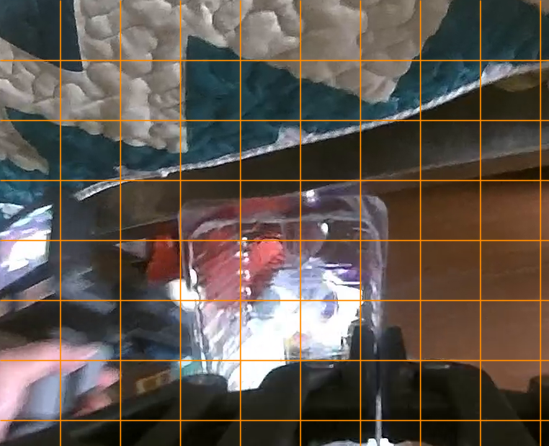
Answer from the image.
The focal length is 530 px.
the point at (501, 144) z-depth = 39.4 centimetres.
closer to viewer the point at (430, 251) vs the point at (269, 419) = The point at (269, 419).
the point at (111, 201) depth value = 56.8 centimetres.
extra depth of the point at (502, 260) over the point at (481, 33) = 20.7 centimetres.
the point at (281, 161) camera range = 48.3 centimetres.
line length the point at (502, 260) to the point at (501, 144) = 12.8 centimetres.
